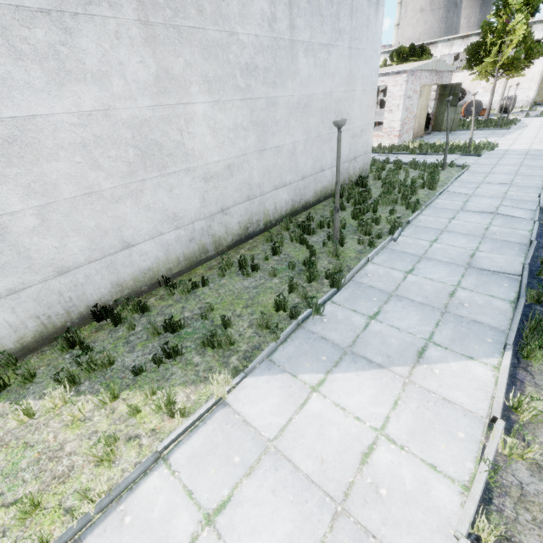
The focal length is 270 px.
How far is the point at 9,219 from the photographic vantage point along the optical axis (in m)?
4.57

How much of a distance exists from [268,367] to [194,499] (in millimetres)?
1907

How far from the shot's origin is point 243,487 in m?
3.15

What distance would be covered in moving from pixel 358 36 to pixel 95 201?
1115 centimetres

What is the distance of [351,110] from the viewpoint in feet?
37.1

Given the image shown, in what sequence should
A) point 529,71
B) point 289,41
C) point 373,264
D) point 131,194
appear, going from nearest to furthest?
point 131,194, point 373,264, point 289,41, point 529,71

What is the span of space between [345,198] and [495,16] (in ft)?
102

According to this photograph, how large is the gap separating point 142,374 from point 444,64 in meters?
32.2

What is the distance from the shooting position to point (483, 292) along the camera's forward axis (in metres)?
5.70

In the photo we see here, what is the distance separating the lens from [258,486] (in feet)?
10.3

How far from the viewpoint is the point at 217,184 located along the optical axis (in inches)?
293

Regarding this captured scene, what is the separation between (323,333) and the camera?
16.8ft

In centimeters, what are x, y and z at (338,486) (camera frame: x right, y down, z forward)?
(75, 243, 307)

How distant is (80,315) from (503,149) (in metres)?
23.7

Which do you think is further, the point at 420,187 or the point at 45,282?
the point at 420,187

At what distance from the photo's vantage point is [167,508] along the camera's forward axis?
9.98 feet

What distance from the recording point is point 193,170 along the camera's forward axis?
22.3 ft

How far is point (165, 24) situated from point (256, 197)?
175 inches

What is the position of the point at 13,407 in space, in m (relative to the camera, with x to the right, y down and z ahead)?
(-3.75, 1.97, 3.94)

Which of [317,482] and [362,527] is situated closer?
[362,527]

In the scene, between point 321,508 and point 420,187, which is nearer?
point 321,508

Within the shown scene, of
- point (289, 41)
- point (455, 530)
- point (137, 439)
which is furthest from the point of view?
point (289, 41)

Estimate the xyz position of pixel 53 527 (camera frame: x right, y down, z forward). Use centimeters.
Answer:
(-240, 282, 299)
